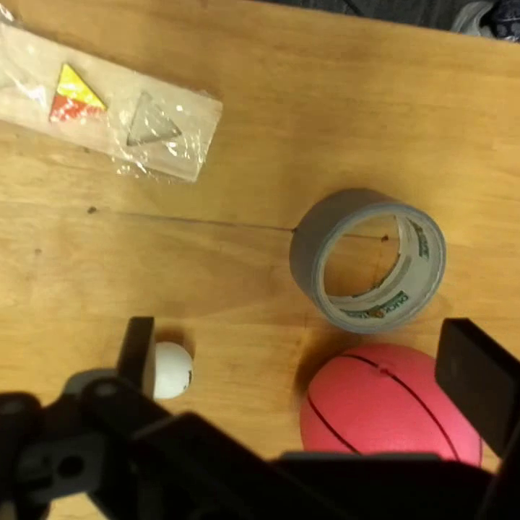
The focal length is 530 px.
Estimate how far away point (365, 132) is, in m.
0.37
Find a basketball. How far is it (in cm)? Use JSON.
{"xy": [378, 409], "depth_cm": 32.4}
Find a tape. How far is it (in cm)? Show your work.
Position in the image: (367, 313)
Edge pixels: (295, 232), (435, 293)
Size in pixels = √((435 - 295)² + (293 - 232)²) = 153 px
Real size ≈ 10.2 cm
Depth = focal length × real size / size in pixels = 530 × 10.2 / 153 = 35.3 cm
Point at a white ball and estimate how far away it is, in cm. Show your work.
Position in the image: (172, 356)
Edge pixels: (172, 397), (174, 343)
Size in pixels = √((174 - 172)² + (397 - 343)²) = 54 px
Real size ≈ 3.8 cm
Depth = focal length × real size / size in pixels = 530 × 3.8 / 54 = 37.3 cm
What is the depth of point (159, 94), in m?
0.33
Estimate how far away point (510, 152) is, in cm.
38.6
